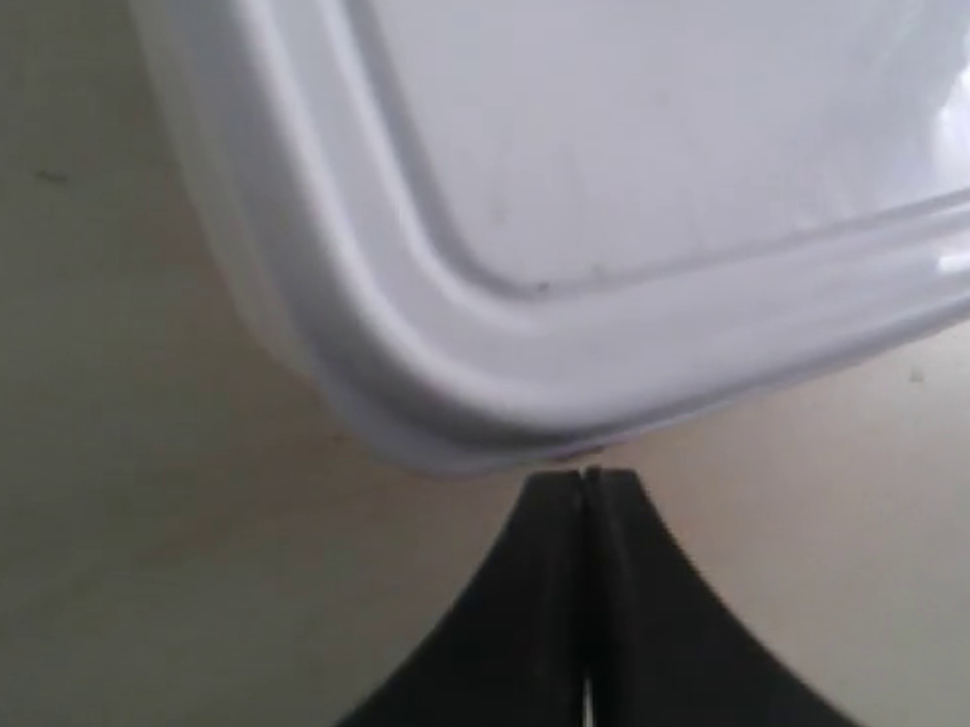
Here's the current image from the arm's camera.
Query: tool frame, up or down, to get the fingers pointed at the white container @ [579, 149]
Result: In the gripper's own frame, pointing straight at the white container @ [579, 149] requires the gripper to move up.
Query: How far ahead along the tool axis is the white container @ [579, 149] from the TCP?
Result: Depth-wise, along the approach, the white container @ [579, 149] lies in front of the fingers by 0.2 inches.
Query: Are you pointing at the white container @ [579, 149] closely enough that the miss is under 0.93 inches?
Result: no
